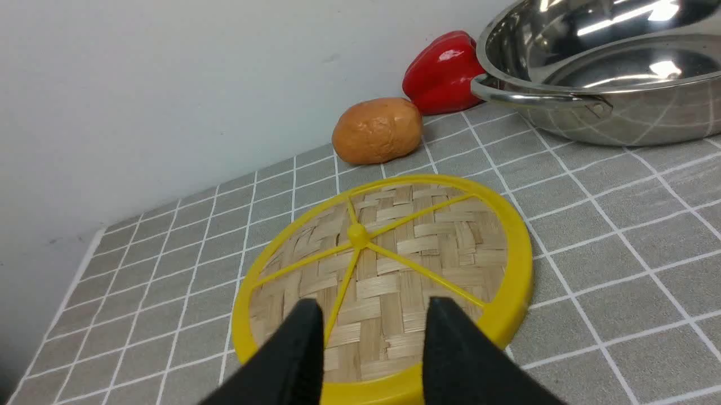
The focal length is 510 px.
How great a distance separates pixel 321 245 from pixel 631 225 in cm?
20.9

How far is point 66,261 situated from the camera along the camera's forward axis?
2.019ft

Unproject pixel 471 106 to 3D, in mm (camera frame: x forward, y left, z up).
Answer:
(519, -111, 105)

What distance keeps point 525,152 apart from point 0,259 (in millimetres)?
599

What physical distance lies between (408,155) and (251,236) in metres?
0.168

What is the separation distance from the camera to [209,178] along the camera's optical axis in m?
0.582

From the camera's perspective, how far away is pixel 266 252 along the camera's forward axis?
0.415 m

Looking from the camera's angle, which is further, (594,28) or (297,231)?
(594,28)

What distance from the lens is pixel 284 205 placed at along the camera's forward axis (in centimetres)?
49.8

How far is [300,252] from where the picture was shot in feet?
1.254

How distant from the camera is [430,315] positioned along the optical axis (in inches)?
4.19

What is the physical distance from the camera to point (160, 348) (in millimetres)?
391

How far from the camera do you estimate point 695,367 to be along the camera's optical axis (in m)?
0.247

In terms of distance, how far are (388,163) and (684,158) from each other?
0.241m

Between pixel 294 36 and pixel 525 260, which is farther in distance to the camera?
pixel 294 36

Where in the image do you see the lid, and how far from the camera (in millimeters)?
(405,247), 339 millimeters

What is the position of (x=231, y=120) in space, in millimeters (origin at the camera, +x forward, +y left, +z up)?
(548, 141, 95)

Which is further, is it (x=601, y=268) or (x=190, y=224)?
(x=190, y=224)
